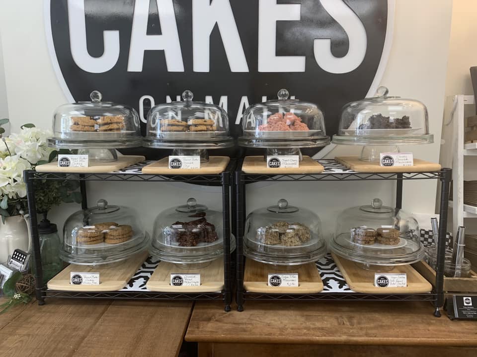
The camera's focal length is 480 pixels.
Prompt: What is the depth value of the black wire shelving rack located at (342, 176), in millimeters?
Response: Around 1383 millimeters

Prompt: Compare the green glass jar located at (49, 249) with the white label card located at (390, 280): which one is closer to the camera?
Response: The white label card

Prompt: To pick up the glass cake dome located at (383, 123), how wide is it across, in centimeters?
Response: Around 26.7 centimeters

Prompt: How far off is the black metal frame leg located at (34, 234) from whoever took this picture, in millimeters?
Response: Around 1429 millimeters

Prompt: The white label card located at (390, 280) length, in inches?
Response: Around 3.7 inches

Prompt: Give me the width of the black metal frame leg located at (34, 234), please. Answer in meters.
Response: Around 0.024 meters

